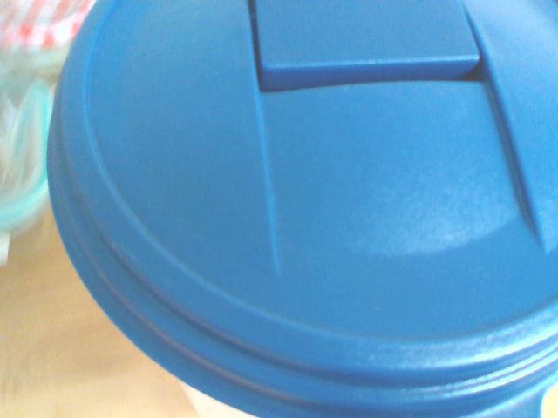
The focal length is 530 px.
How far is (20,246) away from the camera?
391 millimetres

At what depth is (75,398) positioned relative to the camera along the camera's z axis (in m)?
0.338

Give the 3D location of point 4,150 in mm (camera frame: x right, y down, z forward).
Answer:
(-178, -35, 345)

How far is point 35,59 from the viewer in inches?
15.66

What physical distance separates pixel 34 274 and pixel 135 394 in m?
0.116

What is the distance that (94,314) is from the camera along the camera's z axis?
0.368m

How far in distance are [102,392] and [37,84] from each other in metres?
0.228

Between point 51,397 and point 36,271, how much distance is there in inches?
3.64

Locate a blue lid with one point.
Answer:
(305,219)

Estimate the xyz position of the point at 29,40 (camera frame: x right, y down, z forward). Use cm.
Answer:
(-18.2, -11.9, 38.7)

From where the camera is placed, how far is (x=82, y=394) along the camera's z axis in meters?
0.340

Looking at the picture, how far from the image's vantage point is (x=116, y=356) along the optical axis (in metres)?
0.354

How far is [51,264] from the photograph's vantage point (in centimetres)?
38.7

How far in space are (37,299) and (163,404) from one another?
0.117 metres

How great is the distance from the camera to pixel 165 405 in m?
0.338
